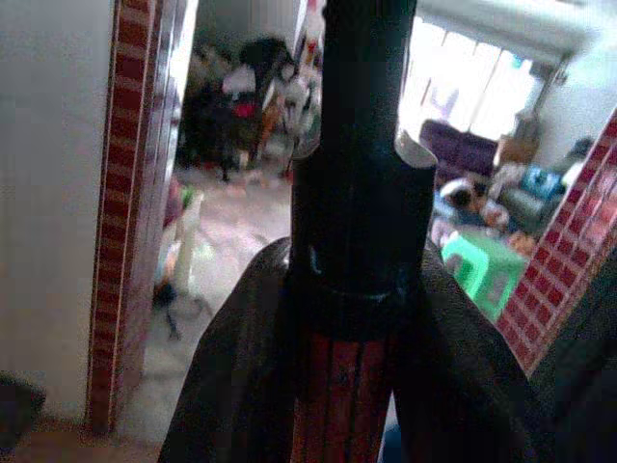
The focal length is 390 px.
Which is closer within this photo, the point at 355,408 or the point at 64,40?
the point at 355,408

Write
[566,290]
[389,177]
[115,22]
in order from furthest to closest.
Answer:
[566,290] > [115,22] > [389,177]

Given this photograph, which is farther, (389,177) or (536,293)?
(536,293)

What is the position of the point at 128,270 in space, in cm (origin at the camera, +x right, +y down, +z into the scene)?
(-35.4, 8.1, 76.5)

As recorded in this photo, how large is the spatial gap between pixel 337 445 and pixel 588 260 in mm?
886

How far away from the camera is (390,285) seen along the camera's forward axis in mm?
65

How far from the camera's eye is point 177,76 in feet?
2.407

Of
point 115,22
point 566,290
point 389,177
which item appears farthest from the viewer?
point 566,290

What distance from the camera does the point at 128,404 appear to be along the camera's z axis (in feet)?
3.337

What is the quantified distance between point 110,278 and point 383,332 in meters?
0.813

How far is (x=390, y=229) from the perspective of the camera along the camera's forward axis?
6.0 cm

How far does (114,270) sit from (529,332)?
895mm

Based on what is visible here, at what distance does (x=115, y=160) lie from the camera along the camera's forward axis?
0.675m

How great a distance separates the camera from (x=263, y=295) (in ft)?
0.221

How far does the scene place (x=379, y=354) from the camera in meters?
0.071

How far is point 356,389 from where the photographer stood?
0.074 m

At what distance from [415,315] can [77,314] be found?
3.022 feet

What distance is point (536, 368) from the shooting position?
0.838 metres

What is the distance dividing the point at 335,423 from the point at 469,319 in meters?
0.036

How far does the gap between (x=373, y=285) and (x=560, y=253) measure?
3.139 feet

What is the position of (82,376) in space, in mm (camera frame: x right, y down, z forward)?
(-514, 333, 882)

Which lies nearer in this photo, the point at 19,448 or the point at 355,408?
the point at 355,408

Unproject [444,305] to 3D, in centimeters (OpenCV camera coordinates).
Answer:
(2.2, 1.3, 6.6)
